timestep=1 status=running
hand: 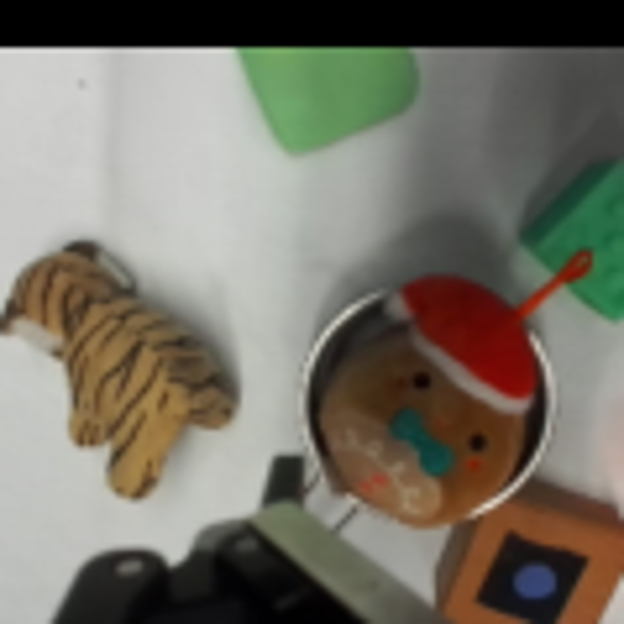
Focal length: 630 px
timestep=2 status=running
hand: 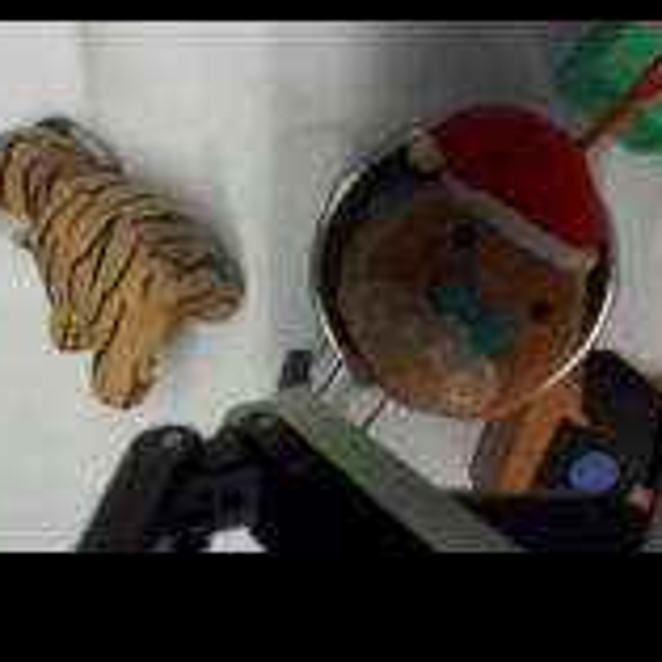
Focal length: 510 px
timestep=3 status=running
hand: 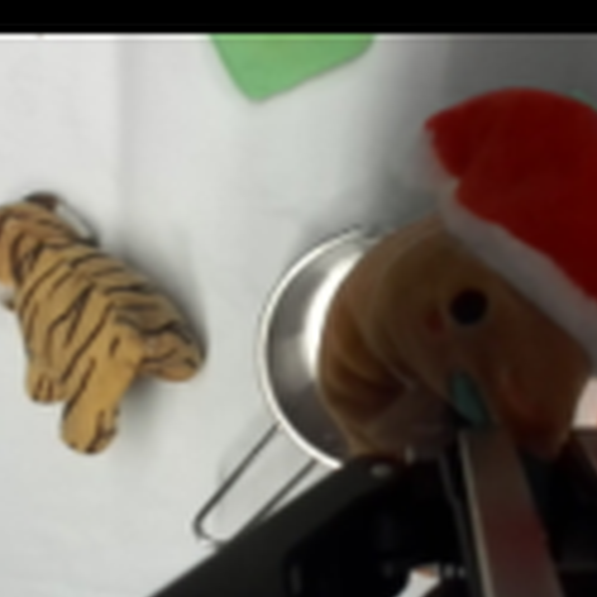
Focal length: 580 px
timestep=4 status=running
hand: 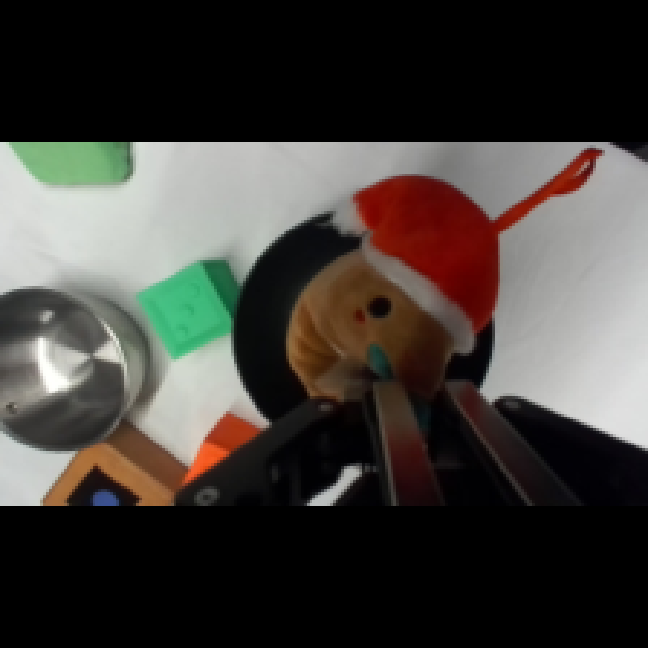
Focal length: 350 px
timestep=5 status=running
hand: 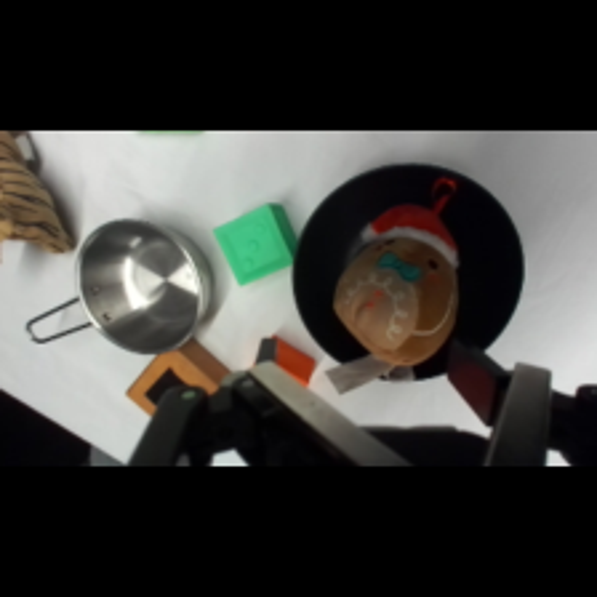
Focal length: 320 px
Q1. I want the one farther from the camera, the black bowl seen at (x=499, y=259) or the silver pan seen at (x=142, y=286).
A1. The silver pan.

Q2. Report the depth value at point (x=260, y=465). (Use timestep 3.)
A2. Roughly 365 millimeters.

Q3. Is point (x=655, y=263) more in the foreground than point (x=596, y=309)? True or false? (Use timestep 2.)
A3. False.

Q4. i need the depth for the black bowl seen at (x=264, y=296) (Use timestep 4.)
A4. Roughly 259 millimeters.

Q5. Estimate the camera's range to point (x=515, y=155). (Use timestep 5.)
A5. Roughly 273 millimeters.

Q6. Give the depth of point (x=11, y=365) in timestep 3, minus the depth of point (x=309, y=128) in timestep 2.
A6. 133 millimeters.

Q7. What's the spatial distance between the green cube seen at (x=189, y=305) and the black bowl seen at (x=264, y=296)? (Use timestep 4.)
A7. Roughly 54 millimeters.

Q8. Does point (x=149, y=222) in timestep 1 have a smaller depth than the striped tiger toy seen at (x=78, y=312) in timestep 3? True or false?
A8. False.

